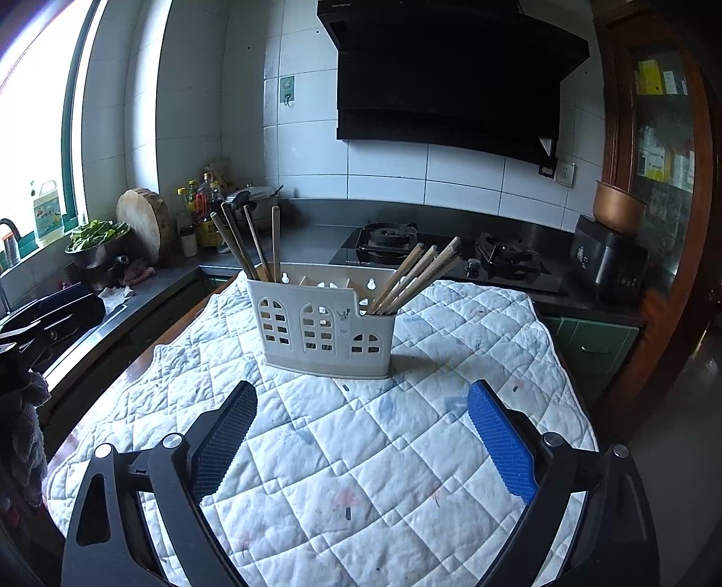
Query: Does the white slotted utensil caddy seen at [314, 328] fit in 41 centimetres of space side to side? True or false?
Result: true
Query: From this vantage point, how far off is the white slotted utensil caddy seen at [314, 328]? Tell me briefly.
Result: About 34.8 centimetres from the camera.
Query: The quilted white cloth seen at [352, 482] or the black gas hob seen at [492, 262], which one's closer? Tell me briefly.
Result: The quilted white cloth, by the look of it.
